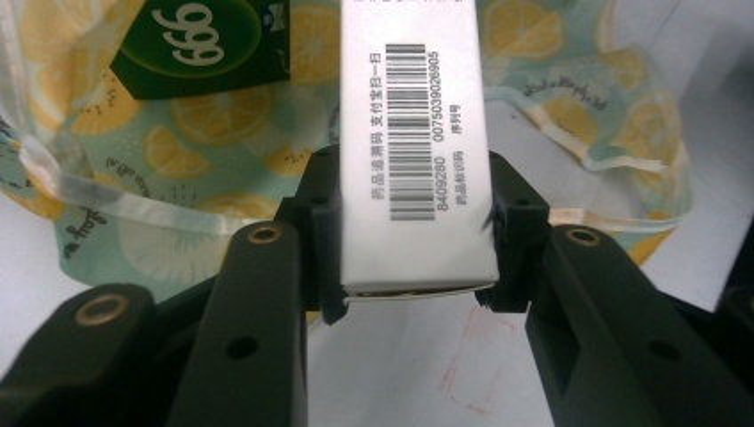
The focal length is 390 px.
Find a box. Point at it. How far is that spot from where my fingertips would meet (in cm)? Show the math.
Where the fingertips would meet: pixel (394, 196), depth: about 10.8 cm
Box: pixel (413, 134), depth: about 9.4 cm
Forward = object depth - fingertip depth = 9.4 - 10.8 = -1.4 cm
Right of the fingertips: about 0.4 cm
Down from the fingertips: about -1.5 cm
Straight-line distance = sqrt(forward^2 + right^2 + down^2) = sqrt((-1.4)^2 + 0.4^2 + (-1.5)^2) = 2.1 cm
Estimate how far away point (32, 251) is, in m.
0.161
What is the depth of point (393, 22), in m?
0.101
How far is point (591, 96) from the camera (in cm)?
21.4
